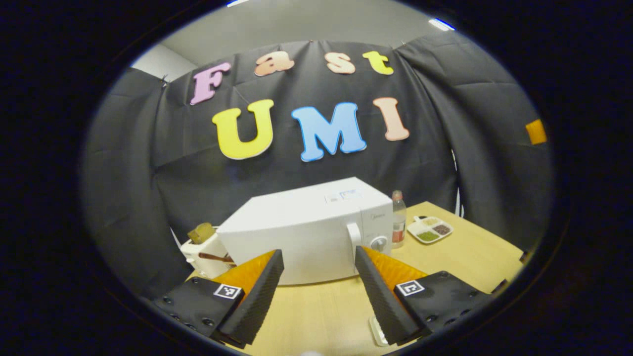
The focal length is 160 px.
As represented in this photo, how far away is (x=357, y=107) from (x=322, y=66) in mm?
394

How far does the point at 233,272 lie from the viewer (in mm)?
90

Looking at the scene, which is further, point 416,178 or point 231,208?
point 416,178

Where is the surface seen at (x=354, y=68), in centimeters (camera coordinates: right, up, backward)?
(25.6, 85.6, -78.2)

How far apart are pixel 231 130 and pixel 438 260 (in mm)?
1096

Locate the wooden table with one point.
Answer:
[459, 257]

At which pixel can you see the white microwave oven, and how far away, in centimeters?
[306, 230], 32.5 centimeters

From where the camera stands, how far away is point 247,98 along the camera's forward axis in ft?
2.37

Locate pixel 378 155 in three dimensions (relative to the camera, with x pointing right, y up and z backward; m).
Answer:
(0.350, 0.159, -0.835)

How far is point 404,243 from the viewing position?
48.1 cm

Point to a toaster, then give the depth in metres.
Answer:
[205,250], 0.400 metres

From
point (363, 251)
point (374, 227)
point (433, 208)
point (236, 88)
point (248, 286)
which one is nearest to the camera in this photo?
point (248, 286)

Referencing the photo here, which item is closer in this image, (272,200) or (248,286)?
(248,286)

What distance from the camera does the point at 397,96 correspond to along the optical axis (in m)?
0.81

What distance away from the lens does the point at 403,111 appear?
0.82 m

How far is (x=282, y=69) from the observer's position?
732mm

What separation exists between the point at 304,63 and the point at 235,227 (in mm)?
1059

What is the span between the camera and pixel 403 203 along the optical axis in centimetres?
43.5

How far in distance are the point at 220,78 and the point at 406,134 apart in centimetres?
126.2

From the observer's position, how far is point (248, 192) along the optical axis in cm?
74.6
